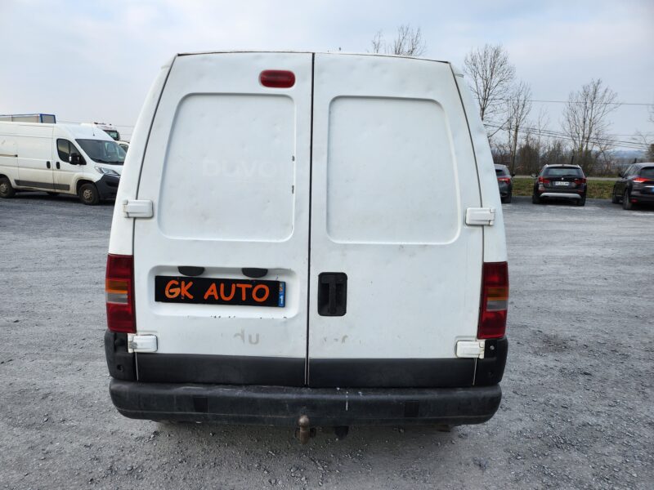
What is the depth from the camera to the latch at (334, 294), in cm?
190.1
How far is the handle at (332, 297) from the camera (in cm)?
190.1
